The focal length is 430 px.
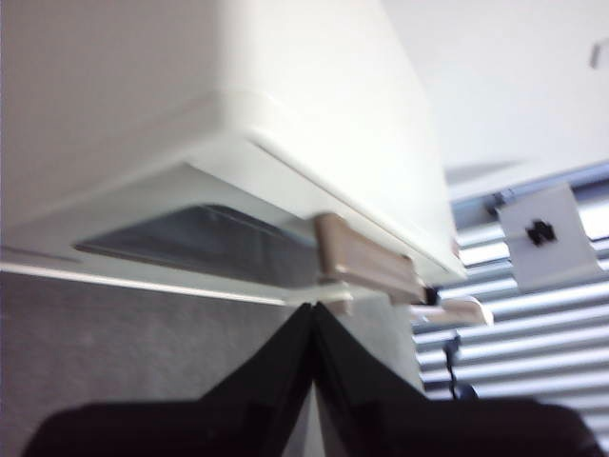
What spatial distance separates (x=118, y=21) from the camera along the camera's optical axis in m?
0.143

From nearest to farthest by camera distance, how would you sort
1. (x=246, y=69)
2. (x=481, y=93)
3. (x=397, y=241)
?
1. (x=246, y=69)
2. (x=397, y=241)
3. (x=481, y=93)

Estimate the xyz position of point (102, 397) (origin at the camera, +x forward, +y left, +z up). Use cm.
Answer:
(28.3, 13.6, -11.0)

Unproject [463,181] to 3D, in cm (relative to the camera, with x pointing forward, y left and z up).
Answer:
(134.7, -47.3, 14.8)

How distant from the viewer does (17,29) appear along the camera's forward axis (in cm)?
17.8

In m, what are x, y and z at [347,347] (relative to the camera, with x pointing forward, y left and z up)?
(0.099, -0.008, -0.027)

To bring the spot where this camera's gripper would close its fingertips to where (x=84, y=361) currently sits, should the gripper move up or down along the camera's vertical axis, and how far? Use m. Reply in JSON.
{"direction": "down", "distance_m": 0.058}

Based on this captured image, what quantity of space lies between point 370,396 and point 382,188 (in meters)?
0.154

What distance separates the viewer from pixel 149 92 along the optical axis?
5.00 inches

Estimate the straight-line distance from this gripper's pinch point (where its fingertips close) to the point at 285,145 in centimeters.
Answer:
5.5

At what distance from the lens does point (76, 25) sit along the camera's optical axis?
155 millimetres

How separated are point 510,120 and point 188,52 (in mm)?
1048

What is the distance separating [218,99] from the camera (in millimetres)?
119

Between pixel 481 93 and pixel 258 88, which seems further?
pixel 481 93

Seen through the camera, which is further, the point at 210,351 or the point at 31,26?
the point at 210,351

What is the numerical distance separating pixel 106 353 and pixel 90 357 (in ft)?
0.038

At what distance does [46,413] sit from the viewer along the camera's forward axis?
250mm

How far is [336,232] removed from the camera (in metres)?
0.187

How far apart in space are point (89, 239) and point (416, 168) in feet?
0.714

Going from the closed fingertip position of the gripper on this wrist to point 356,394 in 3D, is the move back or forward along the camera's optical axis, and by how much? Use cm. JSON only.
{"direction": "back", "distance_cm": 5.4}

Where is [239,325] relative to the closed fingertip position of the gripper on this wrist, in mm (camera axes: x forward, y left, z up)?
(296, 72, -68)

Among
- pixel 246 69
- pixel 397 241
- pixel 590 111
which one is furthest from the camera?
pixel 590 111

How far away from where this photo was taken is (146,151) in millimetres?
133

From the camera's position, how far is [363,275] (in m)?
0.202

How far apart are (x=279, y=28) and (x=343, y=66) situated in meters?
0.065

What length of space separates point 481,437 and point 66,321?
286 mm

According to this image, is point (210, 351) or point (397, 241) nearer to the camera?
point (397, 241)
